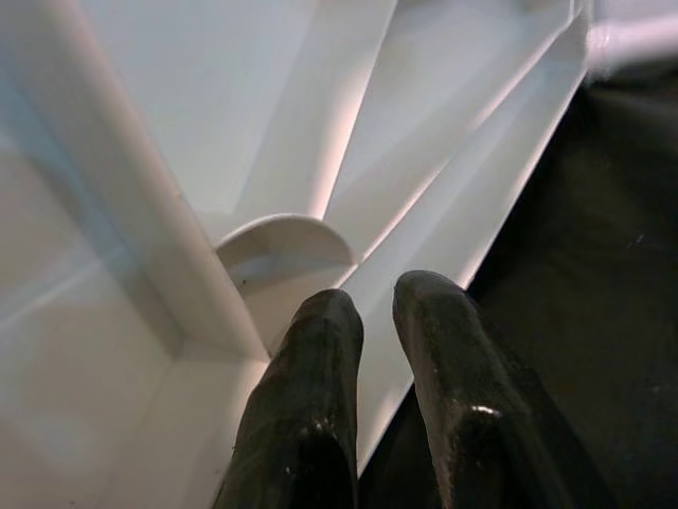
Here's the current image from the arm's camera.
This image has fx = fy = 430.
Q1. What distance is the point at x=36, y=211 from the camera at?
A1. 9.0 centimetres

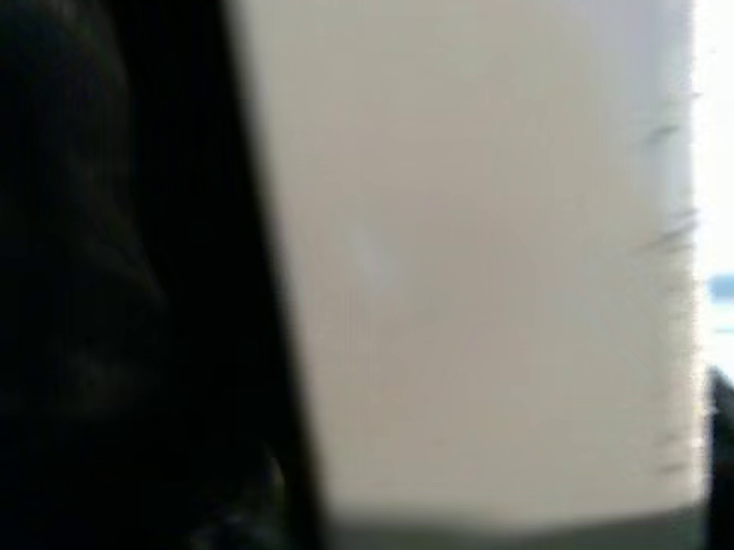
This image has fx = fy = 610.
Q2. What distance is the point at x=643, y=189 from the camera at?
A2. 5.4 centimetres

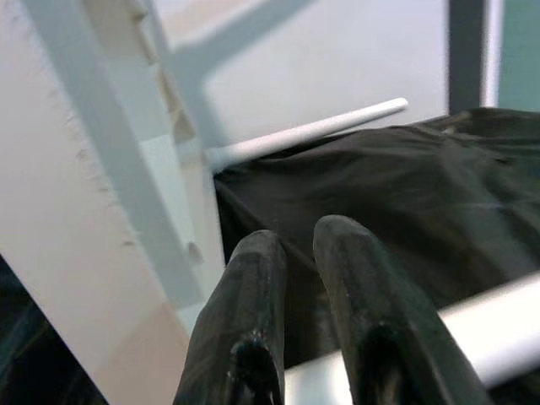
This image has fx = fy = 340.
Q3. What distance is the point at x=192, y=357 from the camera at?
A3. 6.0 centimetres

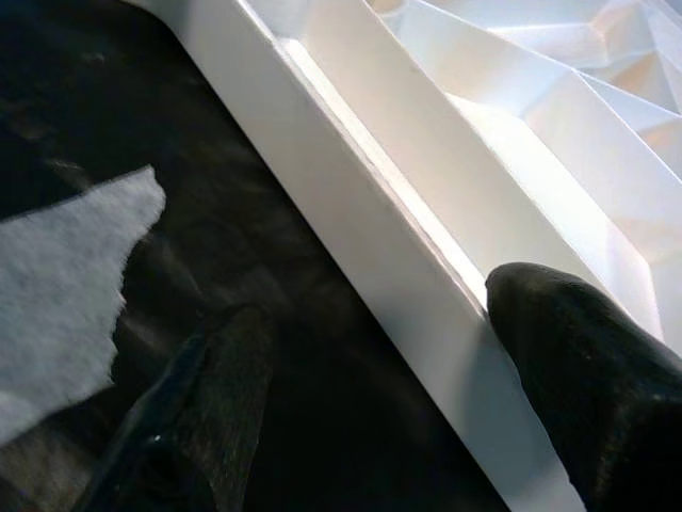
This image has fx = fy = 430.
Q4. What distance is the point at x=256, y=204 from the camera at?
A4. 13.9 centimetres

